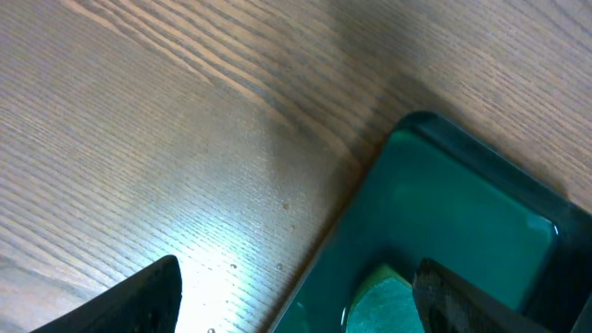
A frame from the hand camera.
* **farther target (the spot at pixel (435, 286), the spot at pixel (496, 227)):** the spot at pixel (496, 227)
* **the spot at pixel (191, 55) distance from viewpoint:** 0.240 m
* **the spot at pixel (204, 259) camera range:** 0.235 m
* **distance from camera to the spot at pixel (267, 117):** 0.244 m
